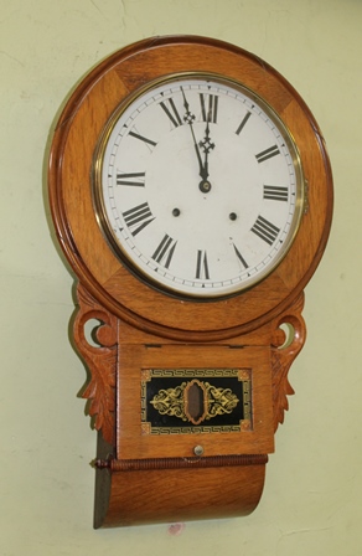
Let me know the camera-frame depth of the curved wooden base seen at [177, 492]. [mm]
1552 millimeters
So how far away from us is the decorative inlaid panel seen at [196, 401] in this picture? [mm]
1567 millimeters
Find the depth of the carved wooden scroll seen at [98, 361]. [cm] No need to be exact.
153 centimeters
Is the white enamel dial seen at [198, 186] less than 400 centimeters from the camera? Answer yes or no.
yes
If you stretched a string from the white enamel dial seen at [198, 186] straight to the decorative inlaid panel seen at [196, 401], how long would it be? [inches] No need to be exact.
12 inches
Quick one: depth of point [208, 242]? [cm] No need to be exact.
159 centimeters
